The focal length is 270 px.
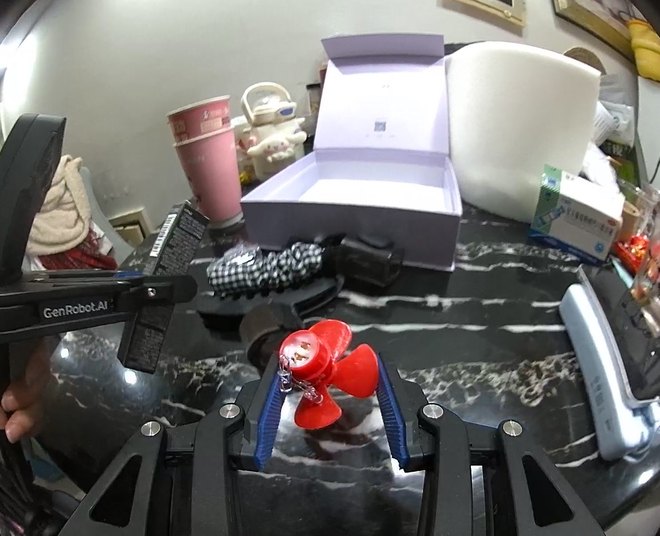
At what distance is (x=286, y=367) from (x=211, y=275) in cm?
14.3

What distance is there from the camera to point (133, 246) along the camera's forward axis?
886mm

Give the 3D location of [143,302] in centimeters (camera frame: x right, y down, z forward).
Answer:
(-10.5, 1.8, 12.7)

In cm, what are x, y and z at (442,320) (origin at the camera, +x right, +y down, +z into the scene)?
(8.7, 3.9, 19.5)

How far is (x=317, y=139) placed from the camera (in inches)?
17.16

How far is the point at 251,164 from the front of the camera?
501mm

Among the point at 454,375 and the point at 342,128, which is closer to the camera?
the point at 454,375

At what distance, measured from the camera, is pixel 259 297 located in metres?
0.211

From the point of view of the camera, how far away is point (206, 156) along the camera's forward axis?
293 millimetres

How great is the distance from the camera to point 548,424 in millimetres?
110

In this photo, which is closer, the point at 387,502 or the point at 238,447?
the point at 238,447

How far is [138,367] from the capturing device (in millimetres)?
137

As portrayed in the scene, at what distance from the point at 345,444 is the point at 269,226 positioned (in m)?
0.221

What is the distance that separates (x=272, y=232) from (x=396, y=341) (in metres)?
0.174

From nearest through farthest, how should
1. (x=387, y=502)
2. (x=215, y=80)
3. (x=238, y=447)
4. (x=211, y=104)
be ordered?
(x=238, y=447) < (x=387, y=502) < (x=211, y=104) < (x=215, y=80)

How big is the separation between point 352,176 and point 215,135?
0.237 m

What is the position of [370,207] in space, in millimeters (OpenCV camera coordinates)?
(35, -53, 234)

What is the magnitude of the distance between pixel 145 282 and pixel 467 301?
23.5cm

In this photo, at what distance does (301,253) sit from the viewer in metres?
0.216

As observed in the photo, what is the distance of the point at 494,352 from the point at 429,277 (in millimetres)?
93

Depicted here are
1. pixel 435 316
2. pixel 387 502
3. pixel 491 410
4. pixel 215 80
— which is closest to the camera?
pixel 387 502

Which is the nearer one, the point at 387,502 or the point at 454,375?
the point at 387,502

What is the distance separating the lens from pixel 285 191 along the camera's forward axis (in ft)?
1.191
